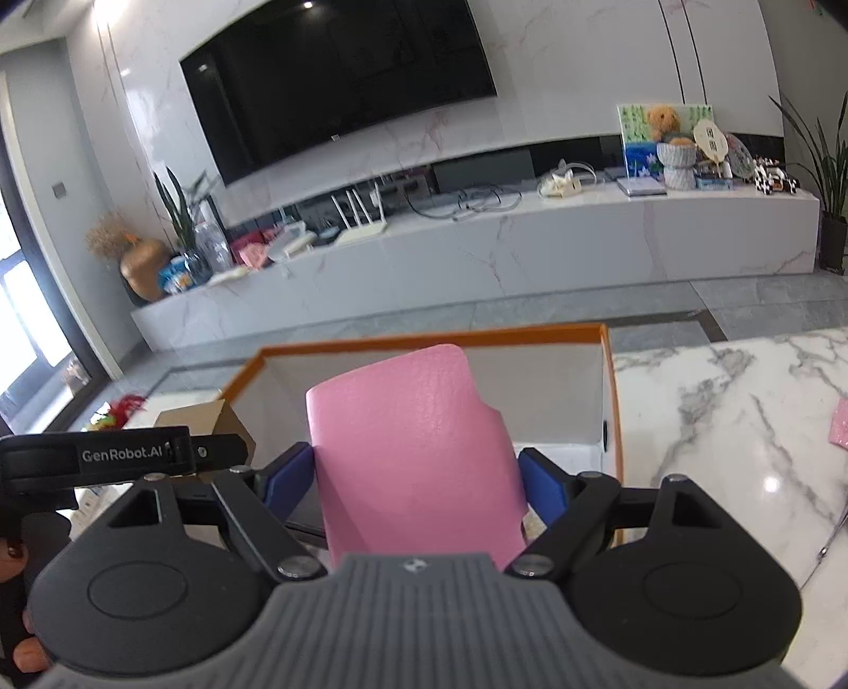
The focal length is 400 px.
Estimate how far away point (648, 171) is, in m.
1.158
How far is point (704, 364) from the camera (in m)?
0.322
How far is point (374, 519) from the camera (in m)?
0.114
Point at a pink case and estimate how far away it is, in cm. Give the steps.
Location: (416, 465)
Edge pixels: (318, 483), (512, 449)
Apparent size = sqrt((512 - 318)**2 + (483 - 449)**2) = 197 px
Actual size ~ 6.4 cm
Depth = focal length * actual size / apparent size = 400 * 6.4 / 197 = 13.0 cm
